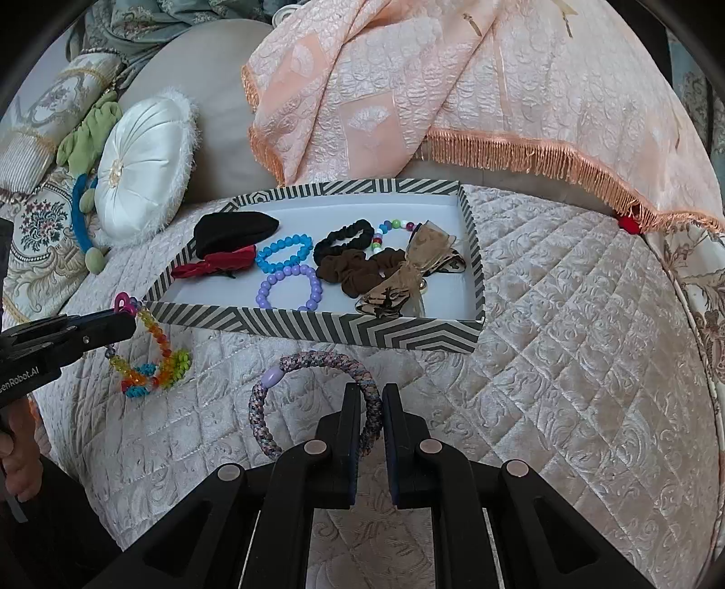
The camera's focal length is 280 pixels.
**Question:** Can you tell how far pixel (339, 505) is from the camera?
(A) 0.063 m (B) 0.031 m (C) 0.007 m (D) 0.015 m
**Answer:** (A) 0.063 m

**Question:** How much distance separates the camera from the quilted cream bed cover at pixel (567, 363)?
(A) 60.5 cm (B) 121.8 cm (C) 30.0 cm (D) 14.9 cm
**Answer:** (D) 14.9 cm

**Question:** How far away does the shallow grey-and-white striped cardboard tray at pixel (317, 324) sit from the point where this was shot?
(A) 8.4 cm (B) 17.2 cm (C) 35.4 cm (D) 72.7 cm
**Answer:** (B) 17.2 cm

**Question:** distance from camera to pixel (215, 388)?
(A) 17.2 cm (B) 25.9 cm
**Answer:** (A) 17.2 cm

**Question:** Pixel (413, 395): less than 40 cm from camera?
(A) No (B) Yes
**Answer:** (B) Yes

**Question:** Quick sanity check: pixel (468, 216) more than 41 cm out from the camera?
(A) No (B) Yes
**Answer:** (A) No

